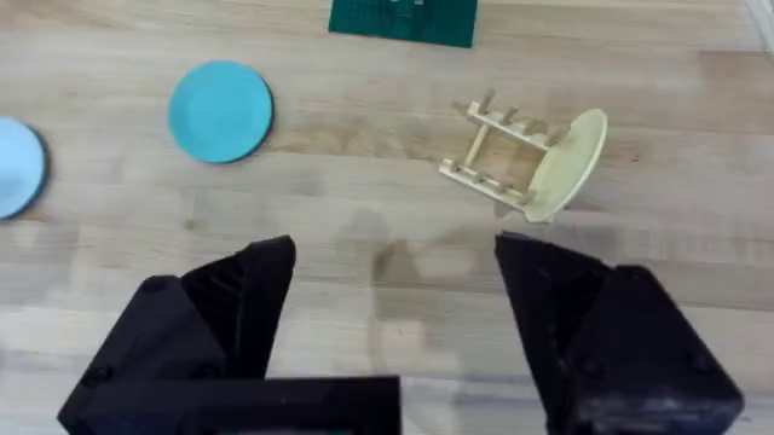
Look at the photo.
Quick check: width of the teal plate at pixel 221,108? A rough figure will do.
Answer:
about 0.12 meters
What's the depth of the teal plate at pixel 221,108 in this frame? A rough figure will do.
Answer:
about 0.49 meters
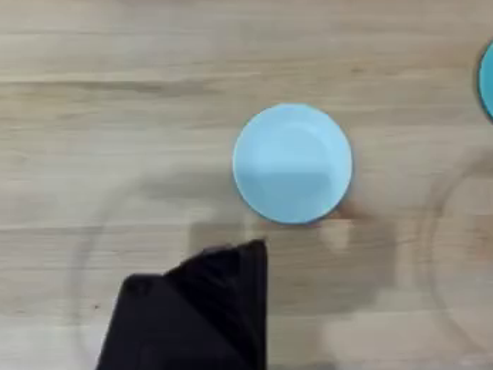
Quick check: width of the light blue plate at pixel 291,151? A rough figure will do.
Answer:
about 0.11 meters
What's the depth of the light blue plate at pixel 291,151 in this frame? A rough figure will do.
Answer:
about 0.50 meters
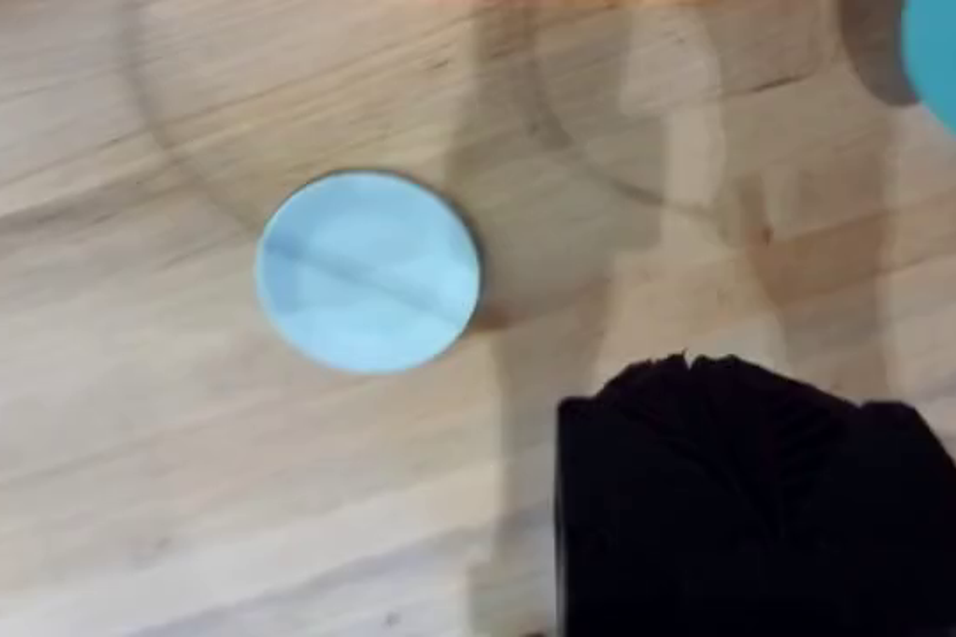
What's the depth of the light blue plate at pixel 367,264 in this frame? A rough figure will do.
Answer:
about 0.34 meters
